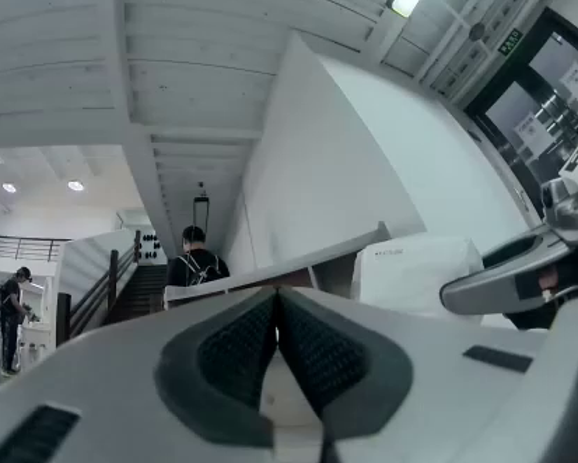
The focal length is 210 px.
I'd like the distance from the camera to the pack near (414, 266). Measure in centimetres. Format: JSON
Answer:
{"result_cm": 17.9}
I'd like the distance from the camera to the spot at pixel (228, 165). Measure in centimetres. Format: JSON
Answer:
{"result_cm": 241.2}
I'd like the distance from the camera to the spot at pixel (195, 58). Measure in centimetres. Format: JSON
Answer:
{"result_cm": 113.1}
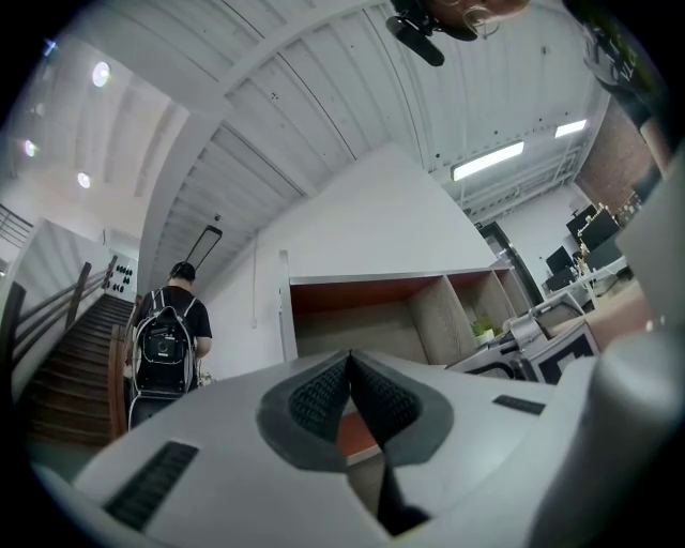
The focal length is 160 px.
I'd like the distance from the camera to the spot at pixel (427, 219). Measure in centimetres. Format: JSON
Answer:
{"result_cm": 91.5}
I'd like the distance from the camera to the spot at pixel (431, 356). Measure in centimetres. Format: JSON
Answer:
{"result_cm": 32.6}
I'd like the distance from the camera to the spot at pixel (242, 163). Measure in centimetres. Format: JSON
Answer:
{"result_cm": 121.8}
